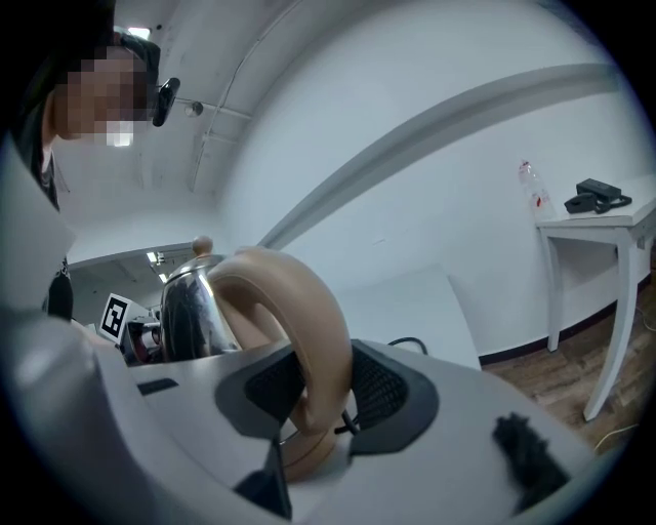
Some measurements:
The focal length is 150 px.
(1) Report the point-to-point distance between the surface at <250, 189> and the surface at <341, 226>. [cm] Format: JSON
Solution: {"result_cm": 120.5}
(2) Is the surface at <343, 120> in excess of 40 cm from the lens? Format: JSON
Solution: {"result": true}
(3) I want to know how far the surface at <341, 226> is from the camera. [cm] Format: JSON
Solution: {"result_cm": 108.7}
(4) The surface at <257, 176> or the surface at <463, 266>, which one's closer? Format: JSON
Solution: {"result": "surface at <463, 266>"}
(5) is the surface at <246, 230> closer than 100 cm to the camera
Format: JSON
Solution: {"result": false}
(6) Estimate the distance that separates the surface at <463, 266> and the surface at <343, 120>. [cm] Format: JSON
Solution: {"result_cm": 109.9}
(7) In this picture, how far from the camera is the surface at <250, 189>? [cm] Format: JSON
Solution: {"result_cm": 153.6}
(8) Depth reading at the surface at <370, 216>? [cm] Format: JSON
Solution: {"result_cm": 94.8}
